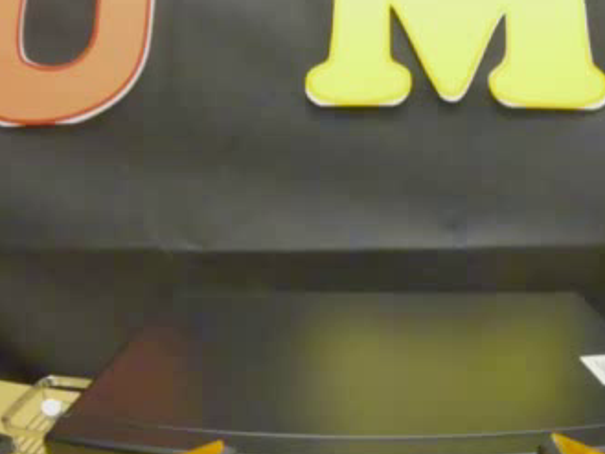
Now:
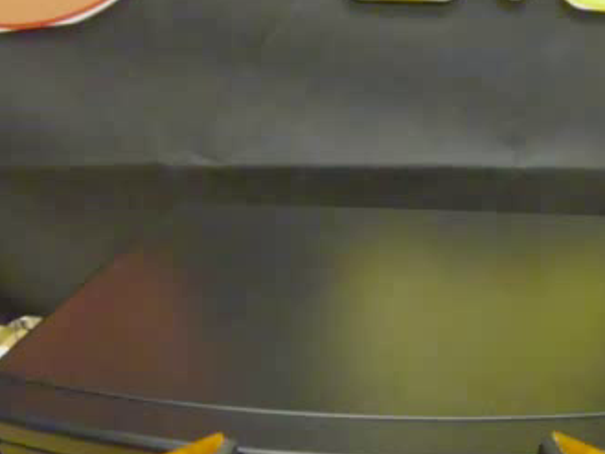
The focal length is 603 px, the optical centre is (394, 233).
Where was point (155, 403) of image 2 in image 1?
[170, 429]
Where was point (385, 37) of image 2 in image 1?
[343, 137]
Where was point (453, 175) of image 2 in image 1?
[401, 255]
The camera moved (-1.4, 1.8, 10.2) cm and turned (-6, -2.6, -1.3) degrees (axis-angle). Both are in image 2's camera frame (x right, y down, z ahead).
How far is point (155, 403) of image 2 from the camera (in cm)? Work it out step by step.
Same point in image 1: (170, 429)
Lens distortion: too large to triangulate
Depth ≈ 16.0 cm
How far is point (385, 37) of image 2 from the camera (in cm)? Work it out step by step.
Same point in image 1: (343, 137)
Lens distortion: too large to triangulate
Depth ≈ 50.0 cm
